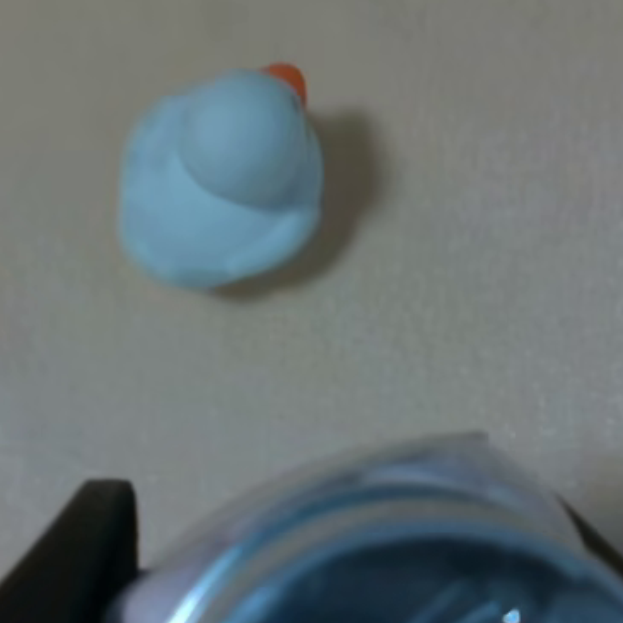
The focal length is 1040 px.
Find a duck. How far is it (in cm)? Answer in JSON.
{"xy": [222, 159], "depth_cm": 22.1}
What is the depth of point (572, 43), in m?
0.261
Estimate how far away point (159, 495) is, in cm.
25.4
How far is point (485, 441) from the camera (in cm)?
25.4
